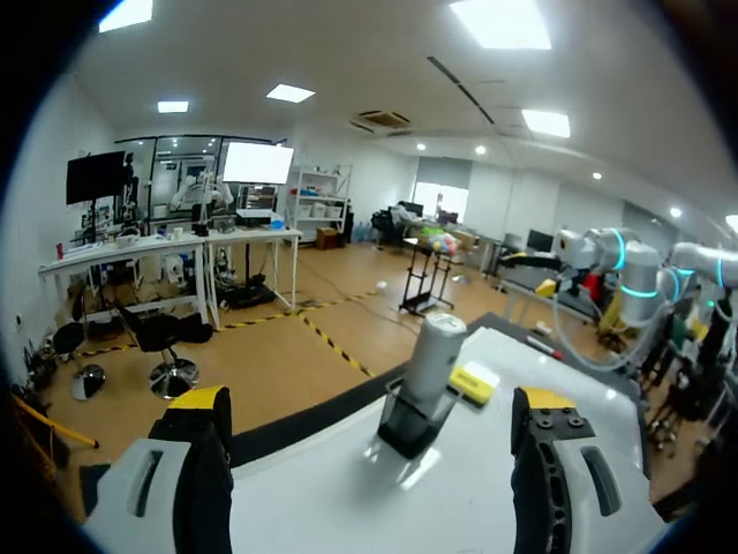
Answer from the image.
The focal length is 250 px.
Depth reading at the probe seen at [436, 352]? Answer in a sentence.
The picture puts the probe seen at [436, 352] at a depth of 23 cm.

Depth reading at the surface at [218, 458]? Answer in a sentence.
The picture puts the surface at [218, 458] at a depth of 5 cm.

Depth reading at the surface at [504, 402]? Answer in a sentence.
The picture puts the surface at [504, 402] at a depth of 39 cm.

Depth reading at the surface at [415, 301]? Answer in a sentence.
The picture puts the surface at [415, 301] at a depth of 262 cm.

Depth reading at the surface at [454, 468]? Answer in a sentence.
The picture puts the surface at [454, 468] at a depth of 26 cm.

